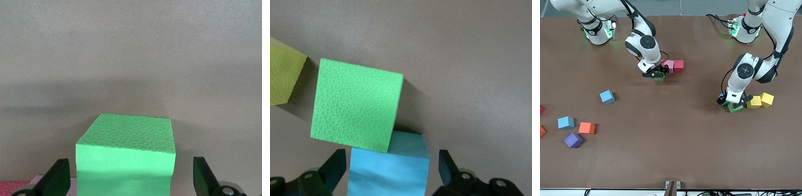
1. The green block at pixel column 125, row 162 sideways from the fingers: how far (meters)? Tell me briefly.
Looks like 0.001 metres to the left.
